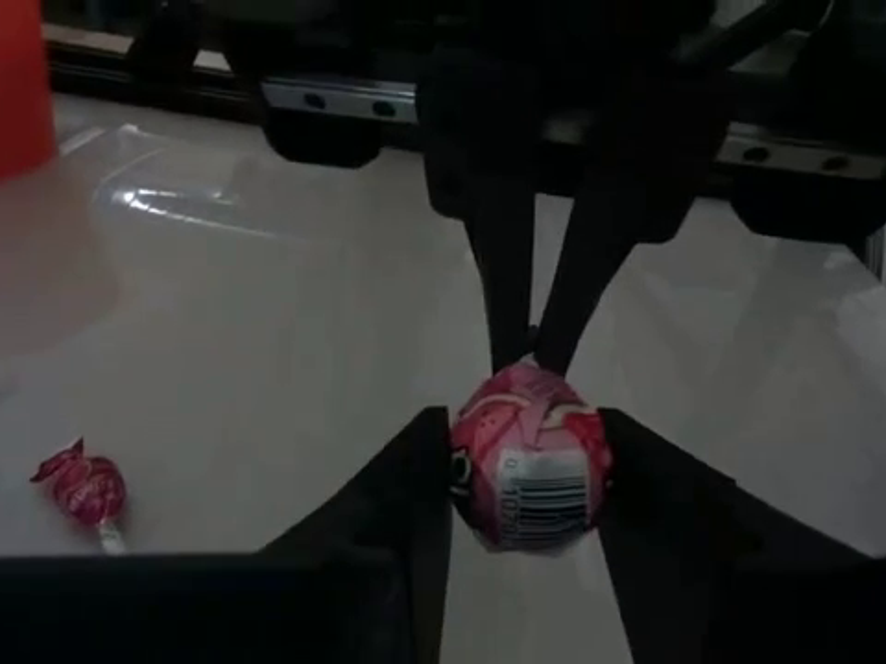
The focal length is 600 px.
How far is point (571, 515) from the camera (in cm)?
8.3
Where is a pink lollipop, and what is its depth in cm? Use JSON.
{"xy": [528, 449], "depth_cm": 8.5}
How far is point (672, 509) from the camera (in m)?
0.071
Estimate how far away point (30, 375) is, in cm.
24.1
